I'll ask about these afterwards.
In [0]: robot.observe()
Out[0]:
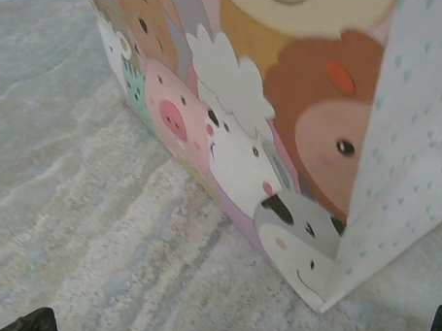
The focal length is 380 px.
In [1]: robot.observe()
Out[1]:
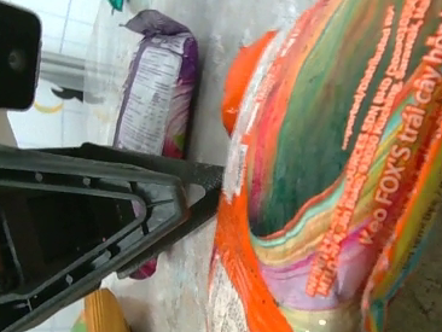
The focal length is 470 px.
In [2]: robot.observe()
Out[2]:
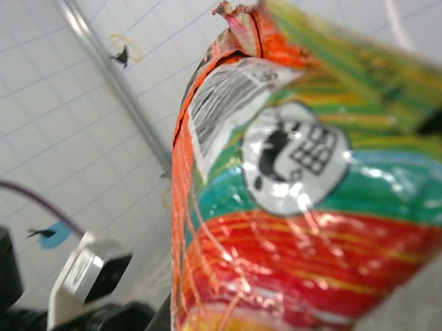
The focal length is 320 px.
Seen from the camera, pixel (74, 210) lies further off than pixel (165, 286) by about 109 mm.
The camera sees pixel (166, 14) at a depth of 698 mm.
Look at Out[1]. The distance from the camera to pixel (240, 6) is 239 mm.
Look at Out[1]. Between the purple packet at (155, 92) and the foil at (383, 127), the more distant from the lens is the purple packet.
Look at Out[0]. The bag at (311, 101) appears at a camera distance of 96 mm.
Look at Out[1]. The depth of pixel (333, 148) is 68 mm.
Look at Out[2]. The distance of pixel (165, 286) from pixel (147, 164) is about 397 mm.
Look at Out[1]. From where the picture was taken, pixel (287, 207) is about 75 mm away.
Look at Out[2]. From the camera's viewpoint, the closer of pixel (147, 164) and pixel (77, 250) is pixel (77, 250).
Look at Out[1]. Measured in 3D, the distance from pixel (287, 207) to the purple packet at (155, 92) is 218 mm.
